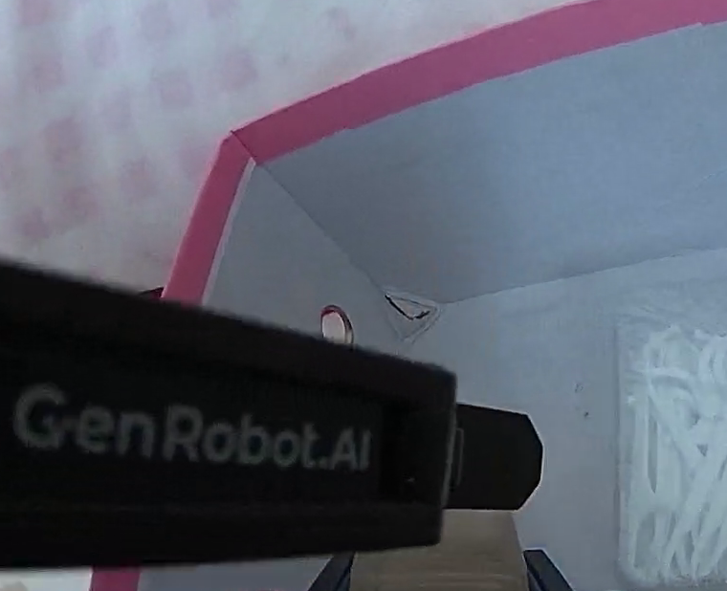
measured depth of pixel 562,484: 20.8 centimeters.
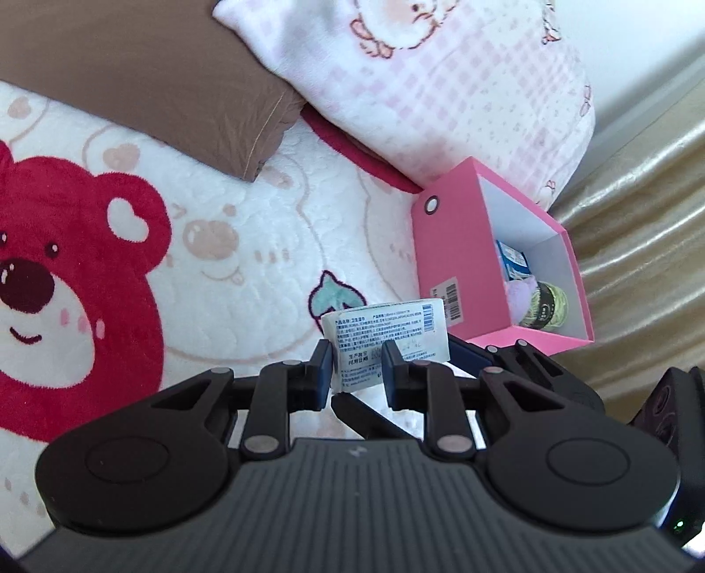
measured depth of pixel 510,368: 17.9 centimeters.
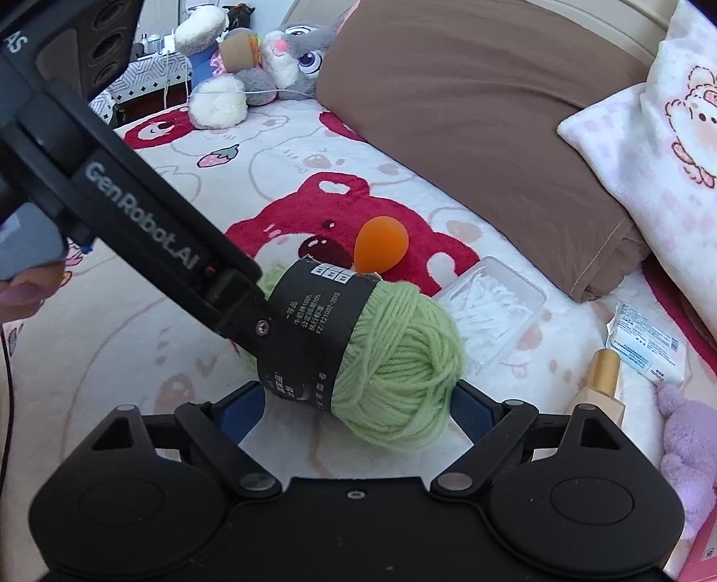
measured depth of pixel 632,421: 16.4 centimeters.
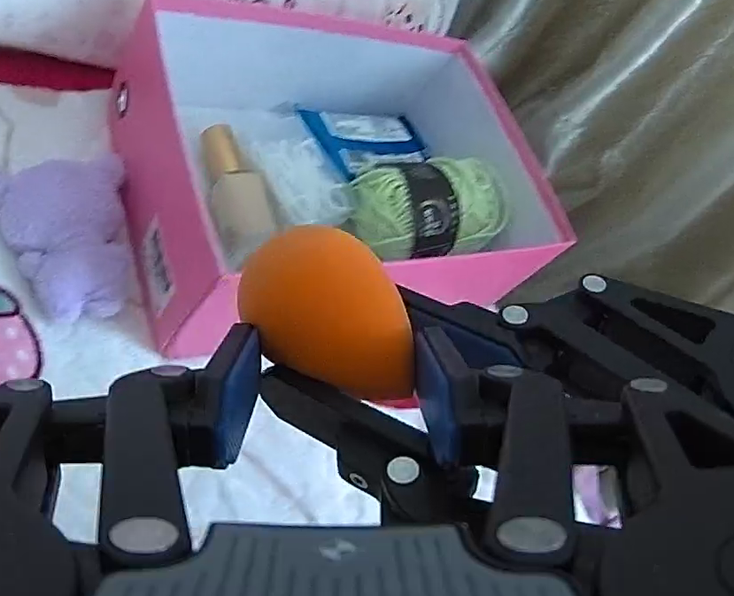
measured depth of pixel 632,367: 16.2 centimeters.
